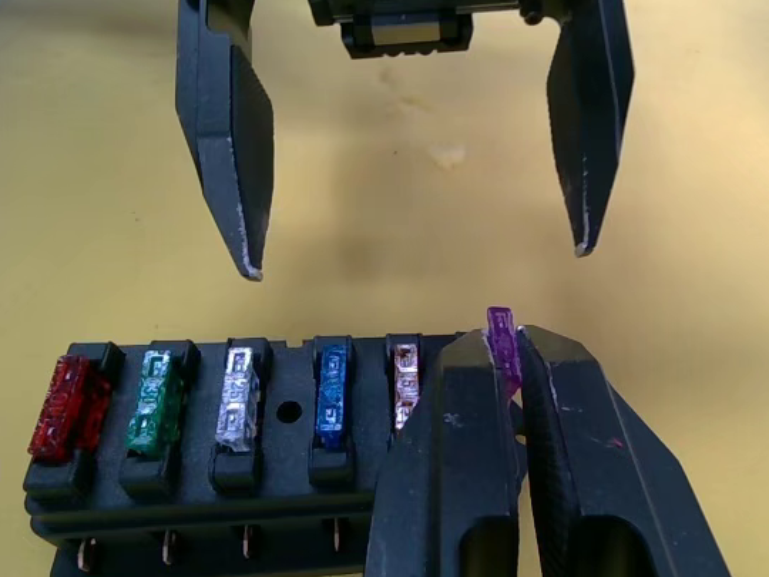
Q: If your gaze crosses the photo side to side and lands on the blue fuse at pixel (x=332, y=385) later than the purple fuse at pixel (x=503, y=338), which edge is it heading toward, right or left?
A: left
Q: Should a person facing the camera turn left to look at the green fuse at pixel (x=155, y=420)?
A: no
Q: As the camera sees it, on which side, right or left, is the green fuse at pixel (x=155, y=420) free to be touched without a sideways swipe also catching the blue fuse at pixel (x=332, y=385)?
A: left
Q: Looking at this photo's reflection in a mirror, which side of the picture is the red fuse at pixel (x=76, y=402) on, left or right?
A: right
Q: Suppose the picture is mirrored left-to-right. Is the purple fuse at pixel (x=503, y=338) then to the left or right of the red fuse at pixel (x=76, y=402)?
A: left
